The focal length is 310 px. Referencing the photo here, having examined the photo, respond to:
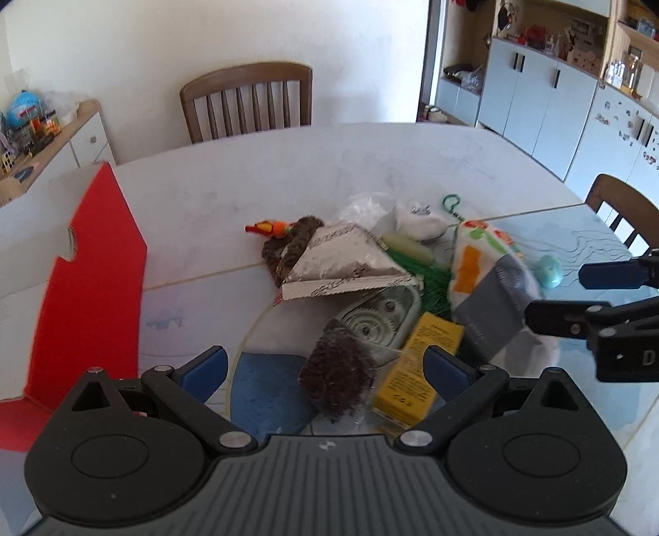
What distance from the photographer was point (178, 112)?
0.914 metres

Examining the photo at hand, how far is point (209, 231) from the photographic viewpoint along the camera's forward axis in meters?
0.301

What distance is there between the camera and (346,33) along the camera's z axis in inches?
34.73

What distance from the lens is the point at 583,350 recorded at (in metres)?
0.203

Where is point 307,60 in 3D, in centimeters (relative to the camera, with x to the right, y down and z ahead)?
(-7.0, -78.2, 93.1)

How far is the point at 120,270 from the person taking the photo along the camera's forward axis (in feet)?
0.683

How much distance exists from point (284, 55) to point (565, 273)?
1.083m

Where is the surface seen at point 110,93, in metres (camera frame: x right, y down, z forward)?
(-0.763, -0.639, 0.744)

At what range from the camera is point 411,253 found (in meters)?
0.254

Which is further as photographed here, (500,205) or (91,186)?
(500,205)

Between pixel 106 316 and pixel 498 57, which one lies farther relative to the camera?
pixel 498 57

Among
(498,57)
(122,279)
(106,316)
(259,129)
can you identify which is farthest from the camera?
(498,57)

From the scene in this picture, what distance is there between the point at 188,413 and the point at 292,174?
0.345m

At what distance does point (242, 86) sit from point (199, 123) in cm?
19.3

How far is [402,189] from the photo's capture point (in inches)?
13.96

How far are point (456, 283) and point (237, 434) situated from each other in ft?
0.612

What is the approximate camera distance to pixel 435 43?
7.065 feet

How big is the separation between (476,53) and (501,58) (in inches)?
27.03

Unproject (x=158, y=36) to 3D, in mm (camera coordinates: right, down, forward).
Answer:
(-558, -789, 676)

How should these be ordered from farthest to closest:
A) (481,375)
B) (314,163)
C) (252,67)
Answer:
(252,67) > (314,163) > (481,375)

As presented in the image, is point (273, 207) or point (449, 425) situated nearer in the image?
point (449, 425)

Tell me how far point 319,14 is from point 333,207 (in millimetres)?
970

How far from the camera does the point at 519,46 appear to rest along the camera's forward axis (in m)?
1.427
